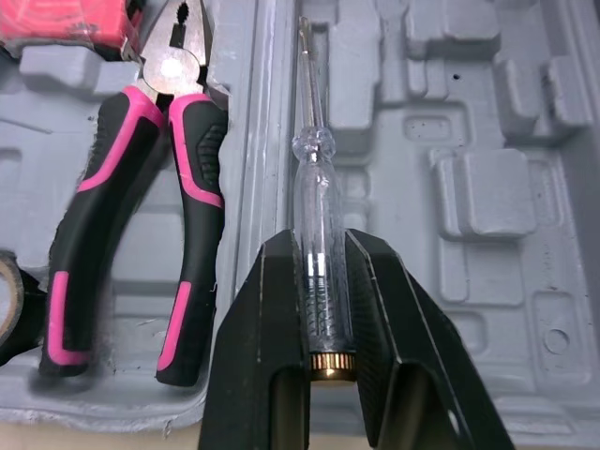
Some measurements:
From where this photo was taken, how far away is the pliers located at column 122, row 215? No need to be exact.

Somewhere near 13 centimetres.

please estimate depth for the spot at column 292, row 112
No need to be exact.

Around 13 centimetres.

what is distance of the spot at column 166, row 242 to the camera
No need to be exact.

Somewhere near 13 centimetres.

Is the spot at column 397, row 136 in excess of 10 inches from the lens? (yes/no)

no

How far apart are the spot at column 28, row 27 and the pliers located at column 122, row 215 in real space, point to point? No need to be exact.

Roughly 8 centimetres in a straight line.

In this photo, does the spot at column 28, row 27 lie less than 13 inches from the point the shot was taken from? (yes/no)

yes

